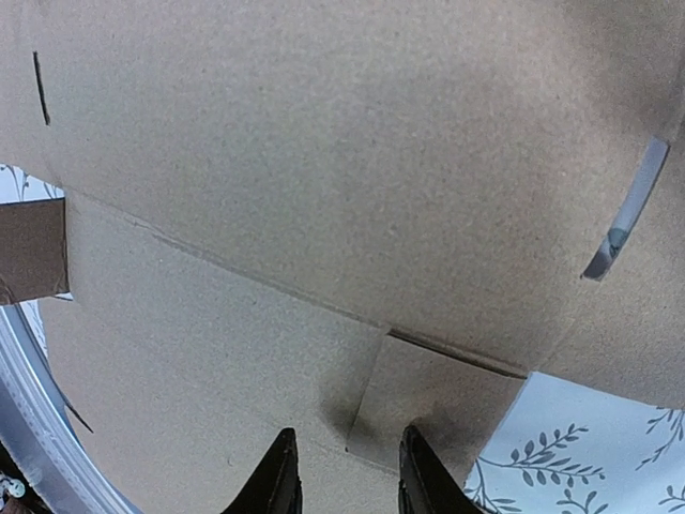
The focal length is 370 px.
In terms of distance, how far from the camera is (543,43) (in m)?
0.061

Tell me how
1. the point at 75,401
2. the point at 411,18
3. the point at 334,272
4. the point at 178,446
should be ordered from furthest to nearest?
the point at 75,401 > the point at 178,446 > the point at 334,272 > the point at 411,18

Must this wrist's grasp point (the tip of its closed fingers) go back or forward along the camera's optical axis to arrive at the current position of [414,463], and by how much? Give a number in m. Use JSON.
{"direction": "back", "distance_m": 0.021}

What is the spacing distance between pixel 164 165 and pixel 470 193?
0.283ft

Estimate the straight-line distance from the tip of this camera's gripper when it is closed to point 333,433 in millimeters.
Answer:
13

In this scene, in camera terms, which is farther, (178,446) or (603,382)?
(178,446)

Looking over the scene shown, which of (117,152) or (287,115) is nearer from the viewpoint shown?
(287,115)

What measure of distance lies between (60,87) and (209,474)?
0.592 ft

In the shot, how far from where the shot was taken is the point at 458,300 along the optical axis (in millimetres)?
82

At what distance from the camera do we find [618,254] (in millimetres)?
67

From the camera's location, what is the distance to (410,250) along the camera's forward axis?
0.083m

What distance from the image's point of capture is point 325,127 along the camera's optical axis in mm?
82

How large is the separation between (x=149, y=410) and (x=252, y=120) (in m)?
0.131

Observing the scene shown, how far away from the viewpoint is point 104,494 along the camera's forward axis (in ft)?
0.691

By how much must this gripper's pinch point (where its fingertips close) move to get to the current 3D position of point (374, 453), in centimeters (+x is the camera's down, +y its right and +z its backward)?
(0.9, 0.8, -0.9)

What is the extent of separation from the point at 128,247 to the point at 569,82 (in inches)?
5.45

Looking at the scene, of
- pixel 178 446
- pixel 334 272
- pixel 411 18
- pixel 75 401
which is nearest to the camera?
pixel 411 18

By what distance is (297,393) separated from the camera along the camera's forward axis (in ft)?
0.343

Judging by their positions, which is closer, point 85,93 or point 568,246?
point 568,246

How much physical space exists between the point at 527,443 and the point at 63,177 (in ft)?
0.635

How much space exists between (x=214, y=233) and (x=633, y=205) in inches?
4.24

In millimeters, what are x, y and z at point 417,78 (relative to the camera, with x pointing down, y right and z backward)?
(-38, 16, -72)

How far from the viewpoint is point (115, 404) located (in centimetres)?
14.8

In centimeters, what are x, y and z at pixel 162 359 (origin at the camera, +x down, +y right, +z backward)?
(3.9, -6.9, -12.2)

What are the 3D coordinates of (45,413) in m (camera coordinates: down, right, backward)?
(0.129, -0.243, -0.208)

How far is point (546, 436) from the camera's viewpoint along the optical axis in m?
0.083

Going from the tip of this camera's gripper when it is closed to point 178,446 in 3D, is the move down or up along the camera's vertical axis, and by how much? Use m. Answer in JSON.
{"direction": "down", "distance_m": 0.033}
